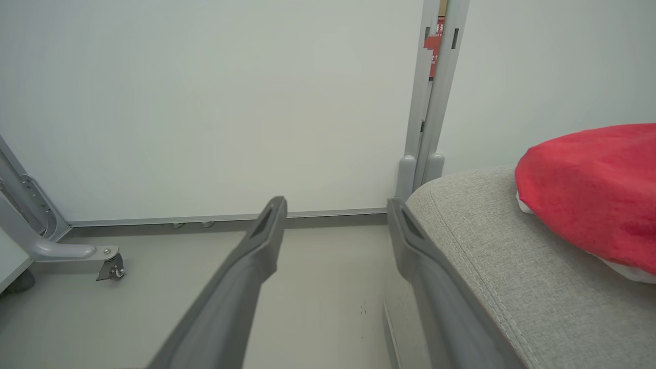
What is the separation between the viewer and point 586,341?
15.3cm

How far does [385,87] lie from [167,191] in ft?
1.921

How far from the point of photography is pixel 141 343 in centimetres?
48.5

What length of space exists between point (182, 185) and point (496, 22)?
0.773 meters

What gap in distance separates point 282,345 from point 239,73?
1.757 feet

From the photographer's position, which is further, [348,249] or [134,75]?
[348,249]

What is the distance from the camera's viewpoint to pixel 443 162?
2.011 feet

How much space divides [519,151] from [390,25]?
1.438 ft

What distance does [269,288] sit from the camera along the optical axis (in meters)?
0.580

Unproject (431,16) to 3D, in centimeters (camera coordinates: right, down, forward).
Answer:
(19.2, -31.2, 46.1)

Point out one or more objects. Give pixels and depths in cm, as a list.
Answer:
- seat (487, 246): 23.5 cm
- grey post (430, 103): 55.0 cm

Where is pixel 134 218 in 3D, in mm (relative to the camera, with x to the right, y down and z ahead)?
(-535, 96, 682)

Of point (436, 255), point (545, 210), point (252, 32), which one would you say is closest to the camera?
point (436, 255)

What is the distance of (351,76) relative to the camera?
50.8 centimetres

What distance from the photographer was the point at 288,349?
47.0 cm

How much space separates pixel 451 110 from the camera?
55.4 cm

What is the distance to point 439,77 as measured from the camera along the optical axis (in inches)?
20.49

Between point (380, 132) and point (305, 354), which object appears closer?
point (305, 354)
